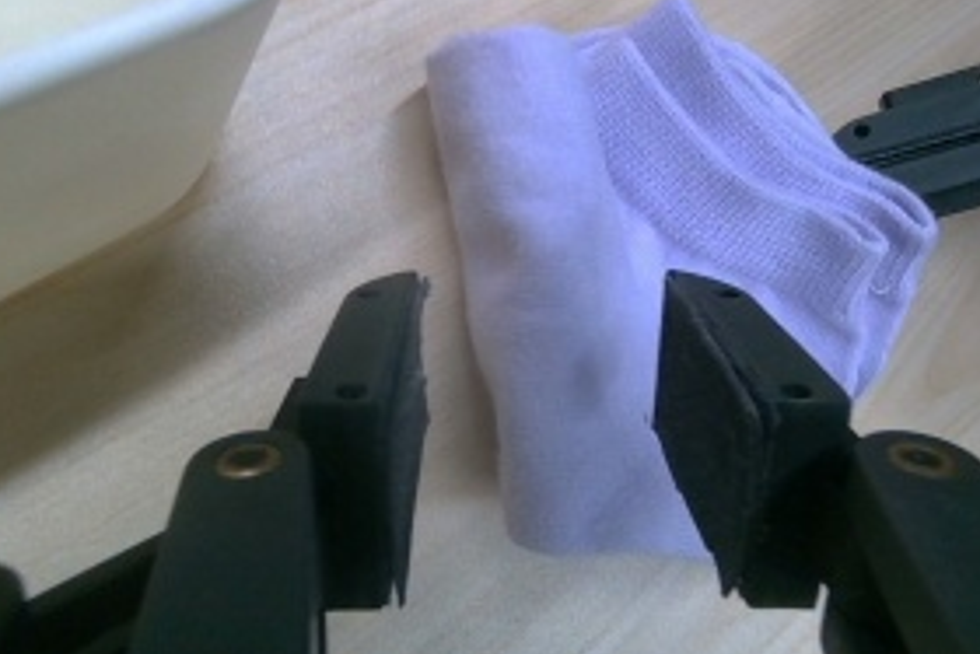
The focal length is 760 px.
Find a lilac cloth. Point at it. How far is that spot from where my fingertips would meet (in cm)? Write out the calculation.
Where the fingertips would meet: at (534, 337), depth ≈ 11.4 cm
Lilac cloth: at (642, 155), depth ≈ 13.8 cm
Forward = object depth − fingertip depth = 13.8 − 11.4 = 2.4 cm
Right of the fingertips ≈ 2.2 cm
Down from the fingertips ≈ -3.1 cm
Total distance = √(forward² + right² + down²) = √(2.4² + 2.2² + (-3.1)²) = 4.5 cm
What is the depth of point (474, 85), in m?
0.125
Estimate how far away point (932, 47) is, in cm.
20.6
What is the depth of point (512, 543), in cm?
13.8
